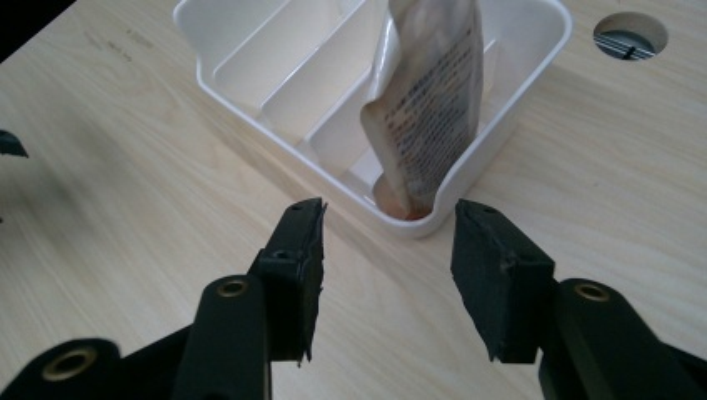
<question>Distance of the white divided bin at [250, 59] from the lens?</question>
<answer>From the viewpoint of this photo, the white divided bin at [250, 59] is 27.9 cm away.</answer>
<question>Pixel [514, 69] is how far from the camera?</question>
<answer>Seen from the camera, pixel [514, 69] lies at a depth of 23.7 cm.</answer>
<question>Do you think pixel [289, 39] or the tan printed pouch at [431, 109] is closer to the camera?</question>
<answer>Depth-wise, of pixel [289, 39] and the tan printed pouch at [431, 109], the nearer is the tan printed pouch at [431, 109].</answer>
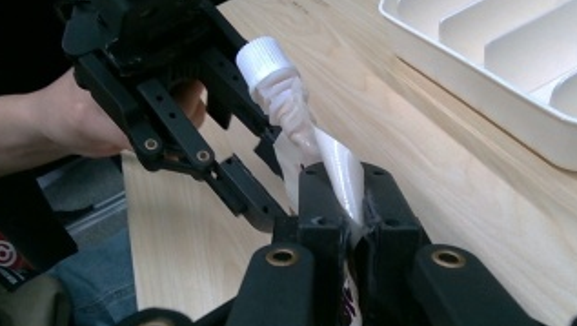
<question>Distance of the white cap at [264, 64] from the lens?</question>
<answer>From the viewpoint of this photo, the white cap at [264, 64] is 12.0 cm away.</answer>
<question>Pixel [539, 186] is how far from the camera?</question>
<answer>Seen from the camera, pixel [539, 186] lies at a depth of 23.9 cm.</answer>
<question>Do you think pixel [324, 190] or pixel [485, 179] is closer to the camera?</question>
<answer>Depth-wise, of pixel [324, 190] and pixel [485, 179], the nearer is pixel [324, 190].</answer>
